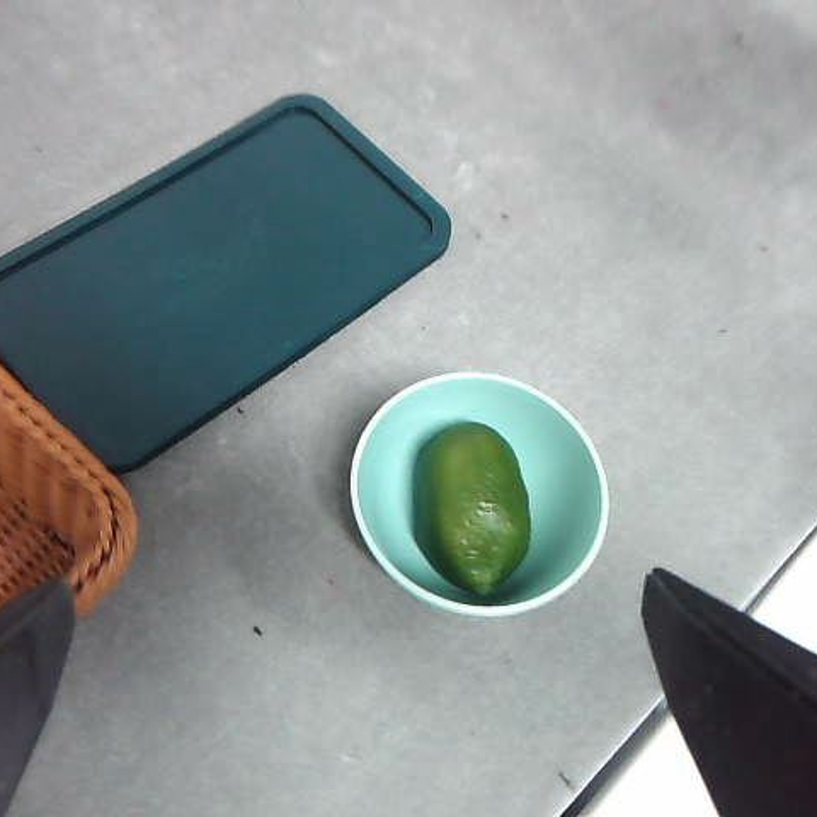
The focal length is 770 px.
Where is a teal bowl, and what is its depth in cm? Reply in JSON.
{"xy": [559, 458], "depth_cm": 38.7}
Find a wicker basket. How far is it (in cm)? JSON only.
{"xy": [11, 506], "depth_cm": 39.4}
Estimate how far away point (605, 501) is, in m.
0.360
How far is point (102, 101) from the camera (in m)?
0.539
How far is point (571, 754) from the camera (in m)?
0.362
